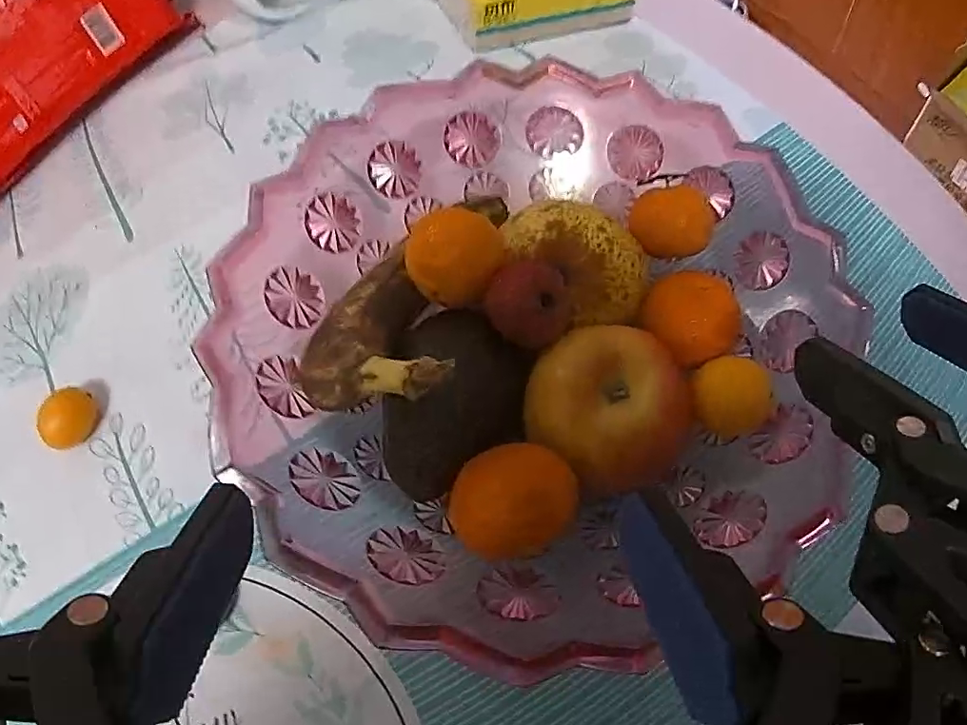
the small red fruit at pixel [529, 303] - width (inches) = 1.3
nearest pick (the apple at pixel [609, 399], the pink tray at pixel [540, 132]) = apple
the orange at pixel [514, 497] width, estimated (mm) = 45
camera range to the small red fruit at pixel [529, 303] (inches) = 8.2
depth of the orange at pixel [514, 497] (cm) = 18.5
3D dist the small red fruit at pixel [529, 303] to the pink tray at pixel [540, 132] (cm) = 12.3
